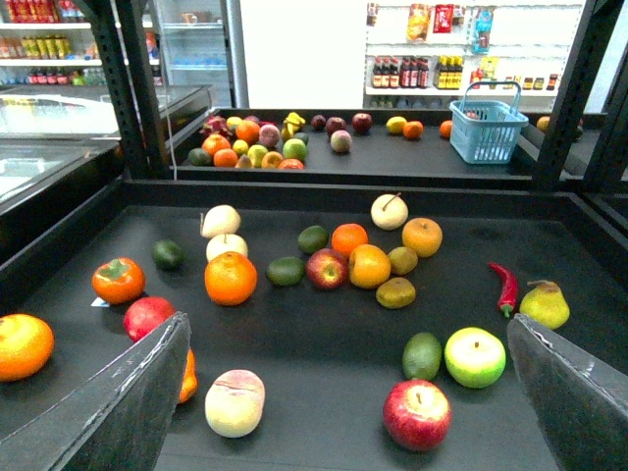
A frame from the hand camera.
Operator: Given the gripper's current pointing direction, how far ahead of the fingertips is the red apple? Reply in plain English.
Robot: About 23.2 cm, forward only.
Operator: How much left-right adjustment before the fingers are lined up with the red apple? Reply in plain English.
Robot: For the red apple: 11.8 cm to the right.
